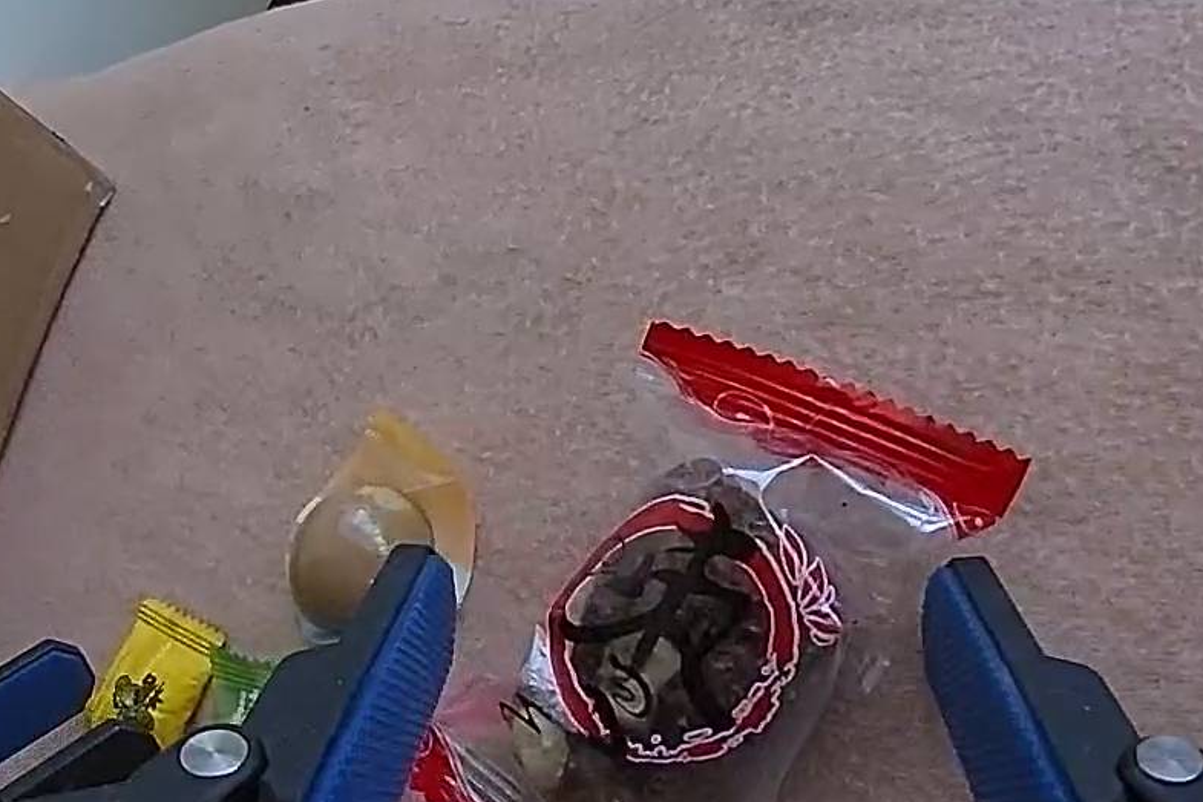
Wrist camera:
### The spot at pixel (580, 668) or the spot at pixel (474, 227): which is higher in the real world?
the spot at pixel (580, 668)

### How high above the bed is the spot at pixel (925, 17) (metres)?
0.00 meters

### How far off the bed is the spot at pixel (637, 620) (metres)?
0.03 meters

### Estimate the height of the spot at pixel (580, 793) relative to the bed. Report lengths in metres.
0.02 meters

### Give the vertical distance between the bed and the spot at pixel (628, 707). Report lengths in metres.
0.03 meters

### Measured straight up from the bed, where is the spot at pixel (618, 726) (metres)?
0.03 meters

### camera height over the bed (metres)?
0.13 meters

